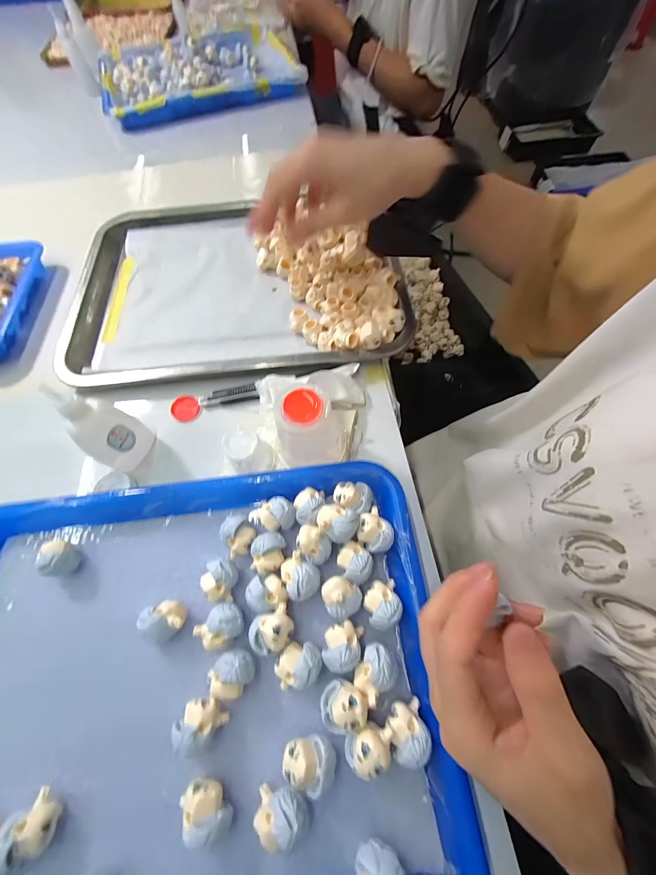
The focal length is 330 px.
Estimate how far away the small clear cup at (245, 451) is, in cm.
26.2
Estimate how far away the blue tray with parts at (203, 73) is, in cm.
57.7
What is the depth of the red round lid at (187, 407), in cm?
30.8
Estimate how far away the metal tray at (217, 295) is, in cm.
35.7
